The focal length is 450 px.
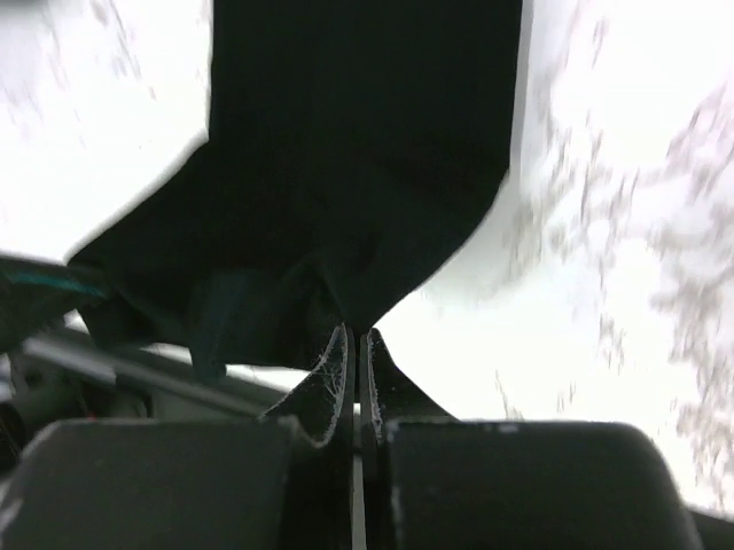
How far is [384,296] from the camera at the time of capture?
0.735 feet

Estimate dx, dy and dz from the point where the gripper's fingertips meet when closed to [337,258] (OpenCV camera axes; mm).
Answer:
(-12, -30, 74)

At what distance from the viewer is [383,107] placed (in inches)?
10.76

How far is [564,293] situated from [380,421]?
0.22 metres

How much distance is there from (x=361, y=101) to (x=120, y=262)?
16.7 centimetres

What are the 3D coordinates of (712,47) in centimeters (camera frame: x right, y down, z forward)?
(16.9, -11.1, 21.6)

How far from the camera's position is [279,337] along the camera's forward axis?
196 millimetres

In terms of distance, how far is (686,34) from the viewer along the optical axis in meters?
0.22

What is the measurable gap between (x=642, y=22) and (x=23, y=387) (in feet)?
1.99

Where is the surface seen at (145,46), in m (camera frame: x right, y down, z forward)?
(-0.176, -0.184, 0.356)

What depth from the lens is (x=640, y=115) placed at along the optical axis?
0.23m

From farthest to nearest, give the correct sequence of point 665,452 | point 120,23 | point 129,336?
point 120,23 → point 665,452 → point 129,336

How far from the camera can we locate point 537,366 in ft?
0.89

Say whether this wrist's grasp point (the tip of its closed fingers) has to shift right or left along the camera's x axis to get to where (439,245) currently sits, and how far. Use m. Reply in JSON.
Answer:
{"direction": "right", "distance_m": 0.044}

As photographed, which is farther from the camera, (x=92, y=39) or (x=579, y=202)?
(x=92, y=39)

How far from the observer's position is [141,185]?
377mm

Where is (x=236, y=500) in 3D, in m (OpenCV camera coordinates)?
(-0.009, 0.015, 0.031)

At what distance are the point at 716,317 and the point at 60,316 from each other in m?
0.33

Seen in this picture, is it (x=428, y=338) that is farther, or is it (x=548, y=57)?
(x=428, y=338)

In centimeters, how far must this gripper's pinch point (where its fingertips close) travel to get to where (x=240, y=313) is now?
7.1

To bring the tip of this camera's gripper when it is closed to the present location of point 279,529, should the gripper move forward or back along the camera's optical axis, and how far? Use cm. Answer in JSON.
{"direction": "back", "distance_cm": 11.6}

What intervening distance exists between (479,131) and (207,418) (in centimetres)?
31.5

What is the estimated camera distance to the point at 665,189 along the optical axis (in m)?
0.23

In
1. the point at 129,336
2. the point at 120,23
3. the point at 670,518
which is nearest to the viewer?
the point at 670,518

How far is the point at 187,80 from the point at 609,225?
12.37 inches

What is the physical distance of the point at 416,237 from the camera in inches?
9.45
